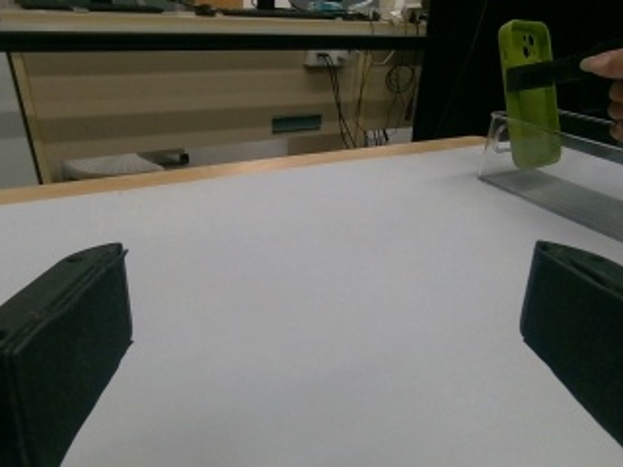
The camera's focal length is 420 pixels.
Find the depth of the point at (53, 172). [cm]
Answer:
Approximately 127.7cm.
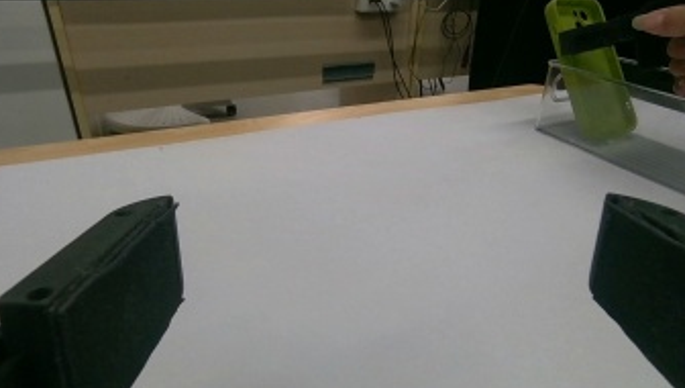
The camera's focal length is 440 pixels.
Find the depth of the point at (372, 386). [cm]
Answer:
Approximately 19.2cm.
